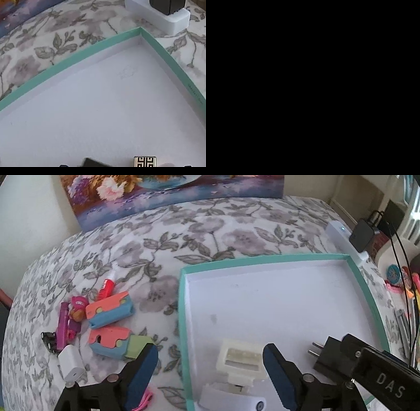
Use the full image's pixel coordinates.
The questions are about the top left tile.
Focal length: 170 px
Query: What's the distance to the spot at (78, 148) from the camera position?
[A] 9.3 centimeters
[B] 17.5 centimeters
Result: [B] 17.5 centimeters
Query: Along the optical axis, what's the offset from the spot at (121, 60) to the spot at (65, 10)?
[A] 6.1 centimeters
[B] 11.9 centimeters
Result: [B] 11.9 centimeters
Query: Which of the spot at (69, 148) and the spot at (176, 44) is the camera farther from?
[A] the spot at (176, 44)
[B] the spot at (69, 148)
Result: [A] the spot at (176, 44)
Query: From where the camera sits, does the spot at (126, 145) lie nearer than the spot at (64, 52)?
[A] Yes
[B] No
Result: [A] Yes
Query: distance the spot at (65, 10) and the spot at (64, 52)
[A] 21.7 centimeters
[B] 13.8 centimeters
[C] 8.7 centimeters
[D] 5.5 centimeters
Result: [B] 13.8 centimeters
